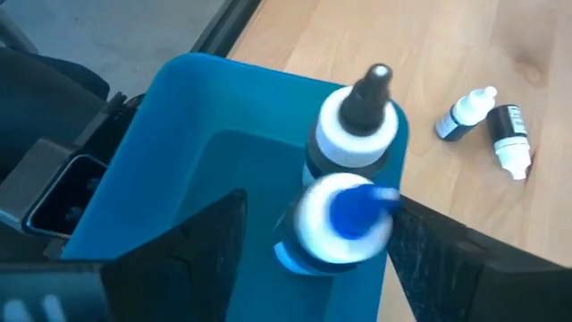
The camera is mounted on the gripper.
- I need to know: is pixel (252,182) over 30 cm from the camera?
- Nope
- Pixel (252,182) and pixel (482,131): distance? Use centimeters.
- 16.4 cm
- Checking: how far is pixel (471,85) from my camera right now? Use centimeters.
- 21.4 cm
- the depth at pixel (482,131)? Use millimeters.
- 200 mm
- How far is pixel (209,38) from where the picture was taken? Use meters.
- 0.238 m
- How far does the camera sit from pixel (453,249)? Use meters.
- 0.064 m
